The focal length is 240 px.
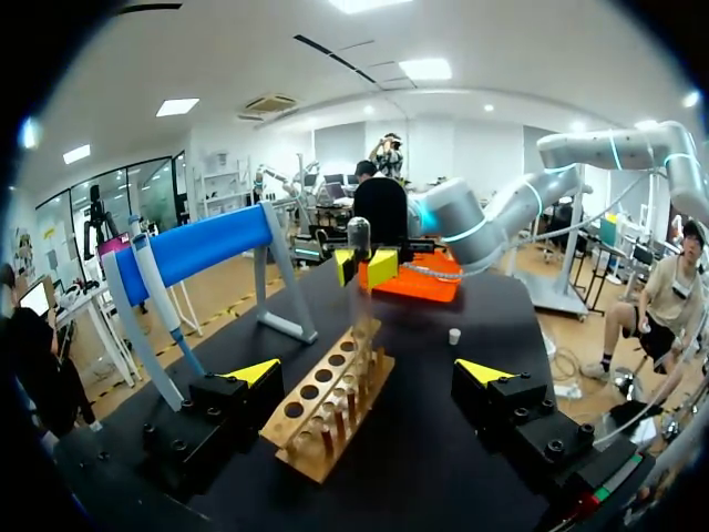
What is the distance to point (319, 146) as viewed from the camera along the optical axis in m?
5.423

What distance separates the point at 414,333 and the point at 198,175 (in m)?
4.901

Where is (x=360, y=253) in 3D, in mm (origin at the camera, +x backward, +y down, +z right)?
(-207, -21, -5)

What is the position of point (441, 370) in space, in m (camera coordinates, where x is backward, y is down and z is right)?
(-0.367, 0.160, 0.129)

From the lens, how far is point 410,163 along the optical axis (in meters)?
4.739

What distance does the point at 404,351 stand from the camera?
418 mm

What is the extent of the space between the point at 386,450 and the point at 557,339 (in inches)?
75.42

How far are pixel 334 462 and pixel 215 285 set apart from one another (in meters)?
2.827

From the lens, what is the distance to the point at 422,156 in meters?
4.566

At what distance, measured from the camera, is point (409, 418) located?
28.6cm

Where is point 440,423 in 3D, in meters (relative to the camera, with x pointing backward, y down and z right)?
(-0.271, 0.204, 0.103)

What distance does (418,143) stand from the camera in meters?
4.489

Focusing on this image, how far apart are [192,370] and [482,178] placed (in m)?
5.285

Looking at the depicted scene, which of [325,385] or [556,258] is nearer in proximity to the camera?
[325,385]

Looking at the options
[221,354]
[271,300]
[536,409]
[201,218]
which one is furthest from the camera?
[201,218]

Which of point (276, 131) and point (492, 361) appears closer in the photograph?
point (492, 361)

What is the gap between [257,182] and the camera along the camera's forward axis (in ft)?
8.523

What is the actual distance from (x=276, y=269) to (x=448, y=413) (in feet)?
9.232

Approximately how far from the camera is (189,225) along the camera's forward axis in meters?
0.251

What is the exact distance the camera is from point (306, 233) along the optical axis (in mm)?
2997

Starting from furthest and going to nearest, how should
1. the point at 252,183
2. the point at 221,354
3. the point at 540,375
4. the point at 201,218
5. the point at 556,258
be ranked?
the point at 252,183
the point at 201,218
the point at 556,258
the point at 221,354
the point at 540,375

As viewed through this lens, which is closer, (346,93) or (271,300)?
(271,300)

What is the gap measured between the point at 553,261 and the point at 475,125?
10.263 ft
